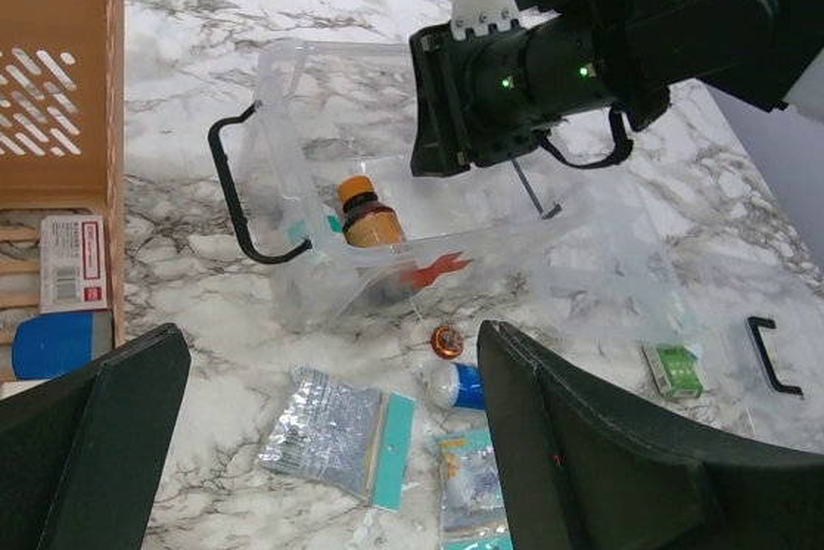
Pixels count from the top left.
How far must the arm move sideways so the gripper is aligned with the brown bottle at x=372, y=224?
Answer:
Right: 1.9 cm
Would the brown bottle at x=372, y=224 remain out ahead of the end effector after it moves 28 cm forward?
Answer:
Nope
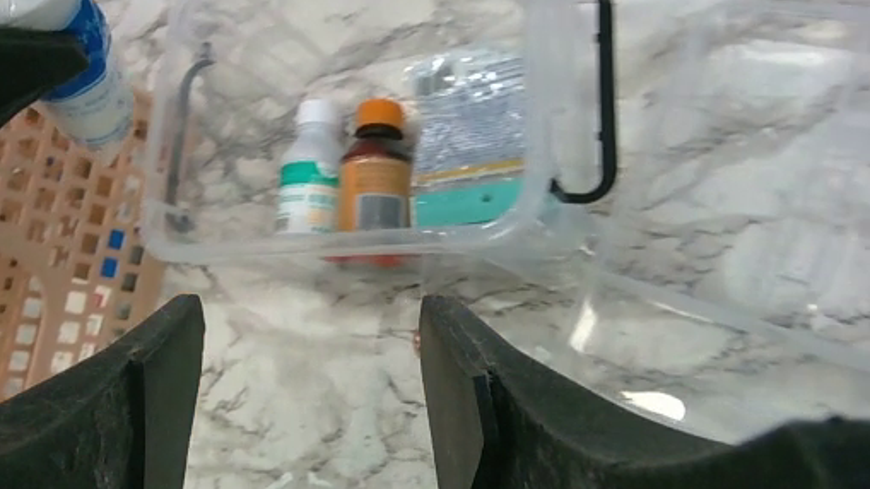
How far must the arm move sideways so the gripper is aligned with the white-capped bottle at x=310, y=163?
Answer:
Left: 0.9 cm
Would the white-capped bottle at x=310, y=163 remain out ahead of the end effector after it moves 10 cm forward?
Answer:
Yep
